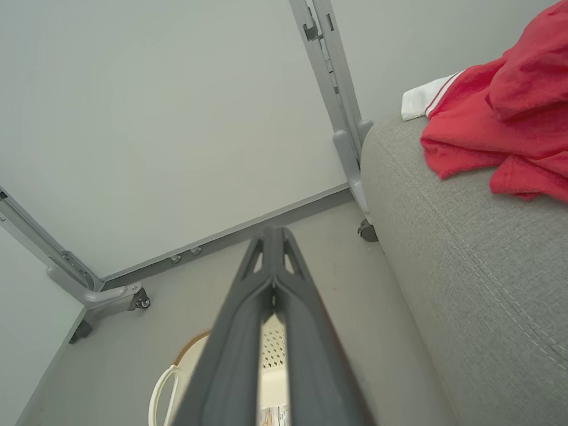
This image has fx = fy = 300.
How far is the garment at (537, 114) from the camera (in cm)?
23.0
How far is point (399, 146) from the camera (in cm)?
41.9
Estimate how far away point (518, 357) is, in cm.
20.0
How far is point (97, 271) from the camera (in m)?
1.062
